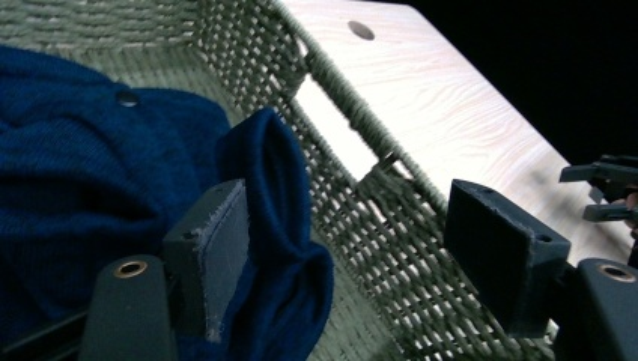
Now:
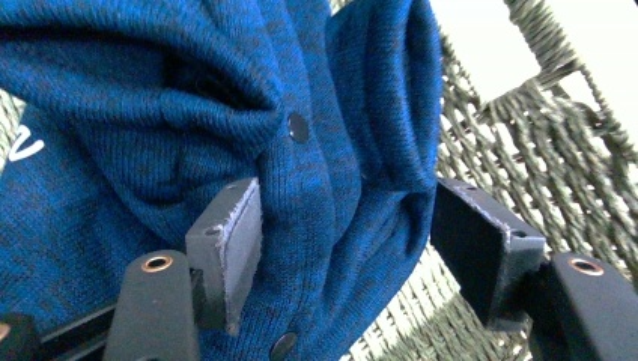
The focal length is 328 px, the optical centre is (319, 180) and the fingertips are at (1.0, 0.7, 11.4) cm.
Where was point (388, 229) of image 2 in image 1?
[298, 301]
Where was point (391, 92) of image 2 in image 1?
[257, 191]
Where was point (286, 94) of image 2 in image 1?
[177, 200]
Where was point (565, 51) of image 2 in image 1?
[385, 147]
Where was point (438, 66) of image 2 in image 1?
[301, 166]
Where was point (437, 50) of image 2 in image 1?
[298, 155]
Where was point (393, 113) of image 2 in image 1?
[261, 206]
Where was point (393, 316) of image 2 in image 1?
out of view
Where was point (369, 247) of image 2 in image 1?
[274, 318]
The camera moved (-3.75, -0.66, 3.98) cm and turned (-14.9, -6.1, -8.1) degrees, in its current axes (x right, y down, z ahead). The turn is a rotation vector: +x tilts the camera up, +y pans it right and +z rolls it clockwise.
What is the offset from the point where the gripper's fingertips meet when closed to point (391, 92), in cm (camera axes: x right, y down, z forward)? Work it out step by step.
In image 1: (257, 191)
Lens distortion: small
Corrected for the turn = (257, 191) rotated by (14.9, 6.1, 8.1) degrees = (297, 98)
Shift in x = 297 - 391 = -94 px
Pixels from centre = 297 - 319 = -22 px
Depth = (focal length · move right - pixels from centre · move ahead) / shift = (328 · (-3.75) - (-22) · 3.98) / (-94) = (-1230 - (-87.56)) / (-94) = -1142.44 / (-94) = 12.2 cm
Right of the camera = (x - centre x) · depth / focal length = (391 - 319) · 12.2 / 328 = 2.7 cm
Down from the camera = (y - centre y) · depth / focal length = (92 - 180) · 12.2 / 328 = -3.3 cm
From the fingertips = (right, down, depth) - fingertips = (2.7, -3.3, 12.2) - (1.0, 0.7, 11.4) = (1.7, -4.0, 0.8) cm
Between the fingers? no
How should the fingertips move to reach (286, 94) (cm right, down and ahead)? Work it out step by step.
In image 1: (177, 200)
Lens distortion: small
Corrected for the turn = (177, 200) rotated by (14.9, 6.1, 8.1) degrees = (218, 97)
Shift in x = 218 - 286 = -68 px
Pixels from centre = 218 - 319 = -101 px
Depth = (focal length · move right - pixels from centre · move ahead) / shift = (328 · (-3.75) - (-101) · 3.98) / (-68) = (-1230 - (-401.98)) / (-68) = -828.02 / (-68) = 12.2 cm
Right of the camera = (x - centre x) · depth / focal length = (286 - 319) · 12.2 / 328 = -1.2 cm
Down from the camera = (y - centre y) · depth / focal length = (94 - 180) · 12.2 / 328 = -3.2 cm
From the fingertips = (right, down, depth) - fingertips = (-1.2, -3.2, 12.2) - (1.0, 0.7, 11.4) = (-2.2, -3.9, 0.8) cm
Between the fingers? no
